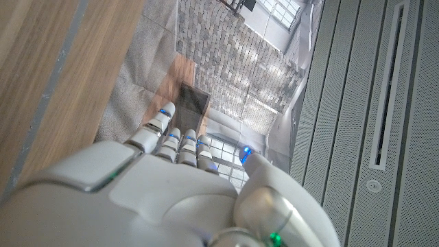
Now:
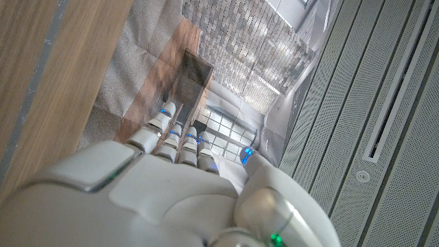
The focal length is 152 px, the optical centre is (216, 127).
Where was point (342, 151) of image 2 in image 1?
[347, 161]
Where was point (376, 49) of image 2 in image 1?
[359, 61]
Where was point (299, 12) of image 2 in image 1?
[284, 36]
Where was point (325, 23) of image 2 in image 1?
[309, 43]
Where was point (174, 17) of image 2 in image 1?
[169, 54]
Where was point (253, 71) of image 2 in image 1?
[249, 94]
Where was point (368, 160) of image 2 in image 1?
[375, 168]
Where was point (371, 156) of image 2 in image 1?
[377, 164]
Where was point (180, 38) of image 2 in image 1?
[176, 72]
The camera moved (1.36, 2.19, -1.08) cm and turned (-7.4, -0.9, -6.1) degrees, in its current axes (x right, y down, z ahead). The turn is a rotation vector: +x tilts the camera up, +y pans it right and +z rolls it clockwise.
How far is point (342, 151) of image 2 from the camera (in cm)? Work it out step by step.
Match in image 1: (347, 161)
Lens distortion: small
With the camera's turn undone = (347, 161) rotated by (7.4, 0.9, 6.1) degrees = (344, 155)
Parallax in y = 155 − 151 = 4 px, too small to triangulate
Depth by eye ≈ 118.3 cm
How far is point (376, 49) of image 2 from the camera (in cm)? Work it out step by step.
Match in image 1: (359, 61)
Lens distortion: small, but non-square pixels can throw off triangulation
Depth by eye ≈ 119.7 cm
